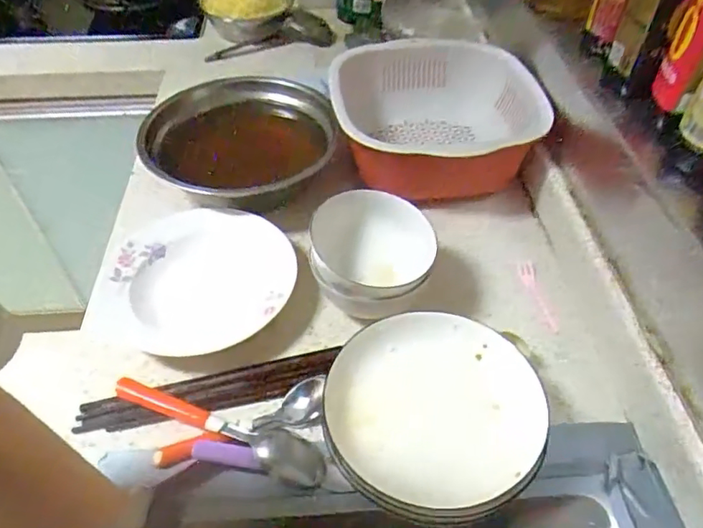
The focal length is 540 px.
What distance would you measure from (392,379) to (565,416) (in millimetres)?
171

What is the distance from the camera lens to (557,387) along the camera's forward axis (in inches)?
20.54

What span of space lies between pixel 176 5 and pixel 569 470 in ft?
3.311

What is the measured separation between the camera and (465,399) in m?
0.468

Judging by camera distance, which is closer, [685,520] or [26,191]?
[685,520]

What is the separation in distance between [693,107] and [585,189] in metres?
0.152

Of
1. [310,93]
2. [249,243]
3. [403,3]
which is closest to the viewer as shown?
[249,243]

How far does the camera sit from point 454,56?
2.532 feet

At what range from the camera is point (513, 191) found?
68.2 cm

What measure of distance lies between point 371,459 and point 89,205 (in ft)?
3.171

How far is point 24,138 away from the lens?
105.6cm

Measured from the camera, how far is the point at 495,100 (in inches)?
30.24

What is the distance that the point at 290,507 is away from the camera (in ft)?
1.422

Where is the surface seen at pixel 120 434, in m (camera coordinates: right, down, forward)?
(-0.205, 0.151, 0.475)

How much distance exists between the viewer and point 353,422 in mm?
443

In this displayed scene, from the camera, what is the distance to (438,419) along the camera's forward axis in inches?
18.05

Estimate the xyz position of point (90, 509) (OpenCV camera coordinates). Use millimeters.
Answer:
(-156, 147, 320)

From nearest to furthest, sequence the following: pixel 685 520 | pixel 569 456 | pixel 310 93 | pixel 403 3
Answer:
1. pixel 685 520
2. pixel 569 456
3. pixel 310 93
4. pixel 403 3

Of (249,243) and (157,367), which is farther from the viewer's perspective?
(249,243)

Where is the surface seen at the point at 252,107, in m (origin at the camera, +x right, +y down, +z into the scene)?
(-0.143, -0.227, 0.776)

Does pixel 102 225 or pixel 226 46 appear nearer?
pixel 226 46

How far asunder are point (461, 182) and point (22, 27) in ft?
3.356

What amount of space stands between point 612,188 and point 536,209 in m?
0.104
